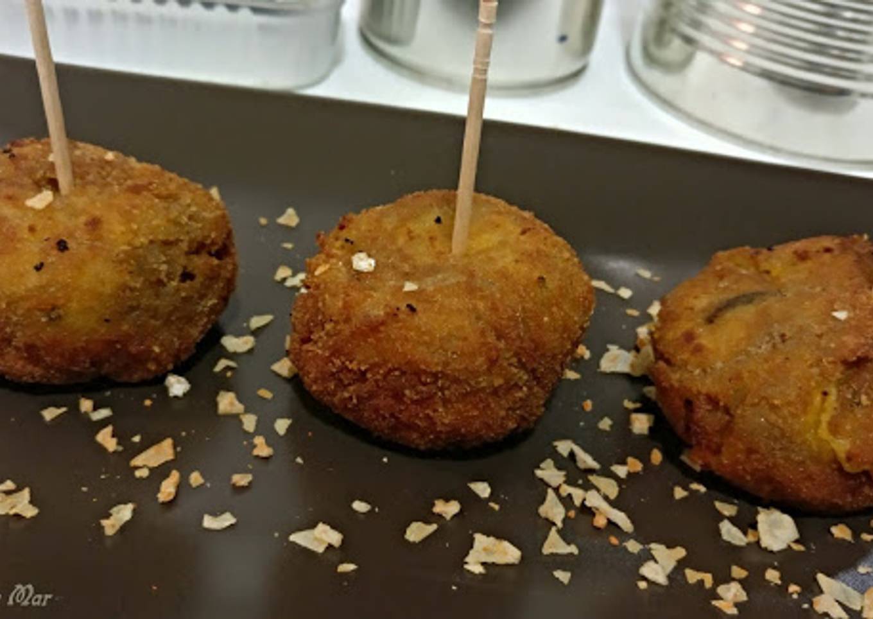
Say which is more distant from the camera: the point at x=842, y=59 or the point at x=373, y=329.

the point at x=842, y=59

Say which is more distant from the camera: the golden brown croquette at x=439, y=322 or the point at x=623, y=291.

the point at x=623, y=291

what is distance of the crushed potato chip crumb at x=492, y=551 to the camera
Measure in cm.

around 22.2cm

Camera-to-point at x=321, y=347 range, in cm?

around 23.0cm

